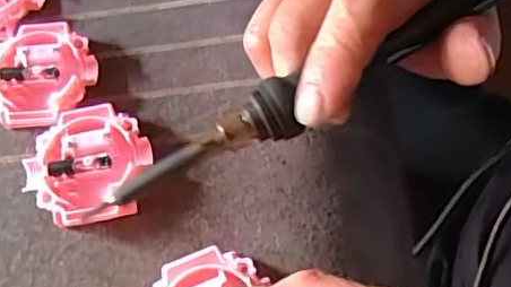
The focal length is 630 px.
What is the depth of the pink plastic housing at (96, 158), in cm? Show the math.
Opposite edges: (22, 162), (153, 162)
Actual span ≈ 5.9 cm
Apparent span = 153 − 22 = 131 px
Distance = focal length × actual span / apparent span = 630 × 5.9 / 131 = 28.4 cm
